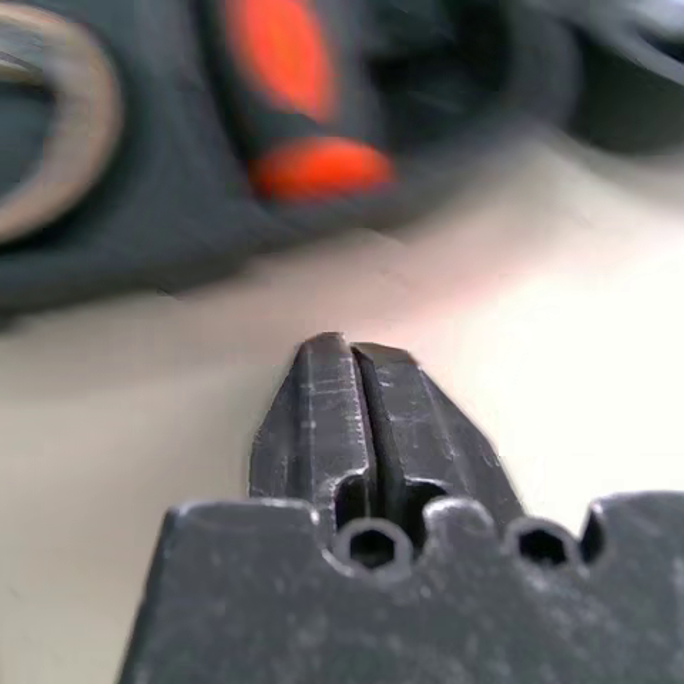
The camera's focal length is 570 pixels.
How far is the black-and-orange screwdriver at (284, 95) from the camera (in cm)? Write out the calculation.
Physical size ≈ 2.8 cm
Edge pixels: (226, 111), (367, 73)
Apparent size = sqrt((367 - 226)^2 + (111 - 73)^2) = 146 px
Depth = focal length * physical size / apparent size = 570 * 2.8 / 146 = 10.9 cm
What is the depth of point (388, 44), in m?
0.112
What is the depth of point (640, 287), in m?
0.115
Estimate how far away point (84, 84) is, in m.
0.119
